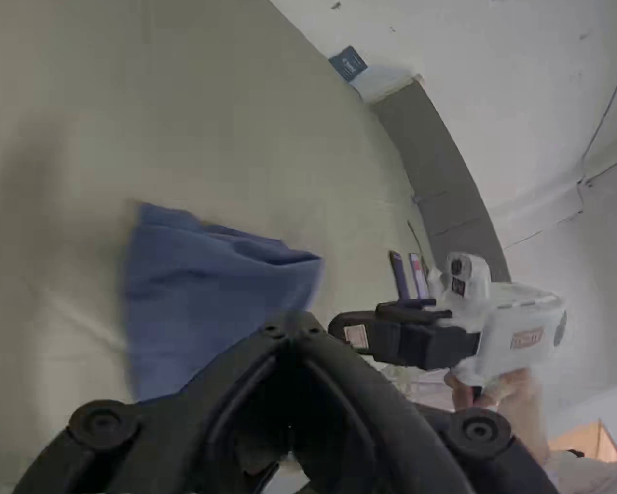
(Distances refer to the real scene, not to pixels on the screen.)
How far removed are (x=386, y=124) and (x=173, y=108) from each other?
4.055 feet

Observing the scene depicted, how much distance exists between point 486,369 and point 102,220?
33.2cm

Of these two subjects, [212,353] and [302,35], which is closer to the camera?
[212,353]

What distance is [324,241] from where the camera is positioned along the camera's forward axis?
44.1cm

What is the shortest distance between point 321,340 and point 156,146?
0.777ft

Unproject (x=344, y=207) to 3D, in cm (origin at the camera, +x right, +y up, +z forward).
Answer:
(7.3, 7.9, 54.9)

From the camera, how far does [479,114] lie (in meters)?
1.63

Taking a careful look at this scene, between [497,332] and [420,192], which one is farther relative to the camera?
[420,192]

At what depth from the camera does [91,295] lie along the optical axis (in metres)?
0.15

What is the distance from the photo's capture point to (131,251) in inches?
6.91

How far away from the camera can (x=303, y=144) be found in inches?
19.14

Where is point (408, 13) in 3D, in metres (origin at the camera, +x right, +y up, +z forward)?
(0.477, 1.025, 0.868)

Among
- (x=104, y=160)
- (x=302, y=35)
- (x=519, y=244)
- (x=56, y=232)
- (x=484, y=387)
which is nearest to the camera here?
(x=56, y=232)

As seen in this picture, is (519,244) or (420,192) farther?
(519,244)

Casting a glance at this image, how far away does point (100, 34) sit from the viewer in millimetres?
170

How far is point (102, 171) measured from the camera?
17.3cm

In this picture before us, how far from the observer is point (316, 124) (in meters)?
0.58

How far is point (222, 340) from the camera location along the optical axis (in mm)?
212

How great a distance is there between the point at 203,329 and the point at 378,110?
4.620ft

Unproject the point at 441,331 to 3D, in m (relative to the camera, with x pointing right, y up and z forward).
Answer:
(0.097, -0.065, 0.185)

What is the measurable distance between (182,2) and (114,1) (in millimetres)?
158

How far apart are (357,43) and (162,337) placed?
1.35m

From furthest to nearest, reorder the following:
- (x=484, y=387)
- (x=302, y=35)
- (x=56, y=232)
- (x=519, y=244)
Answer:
(x=519, y=244) → (x=302, y=35) → (x=484, y=387) → (x=56, y=232)
